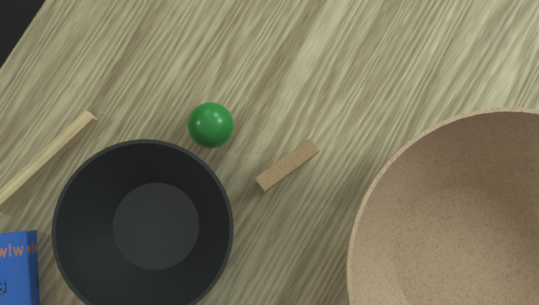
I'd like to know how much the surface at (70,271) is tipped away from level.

62 deg

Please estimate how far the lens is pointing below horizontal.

84 deg

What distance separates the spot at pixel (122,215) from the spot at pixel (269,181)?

14.7cm

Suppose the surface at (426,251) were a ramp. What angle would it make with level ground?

0 deg

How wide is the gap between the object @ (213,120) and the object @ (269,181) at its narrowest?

4.1cm

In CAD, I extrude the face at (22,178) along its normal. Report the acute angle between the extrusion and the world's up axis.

1 deg

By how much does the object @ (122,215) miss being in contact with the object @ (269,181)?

2.5cm

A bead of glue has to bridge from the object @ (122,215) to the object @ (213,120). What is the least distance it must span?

1.7cm

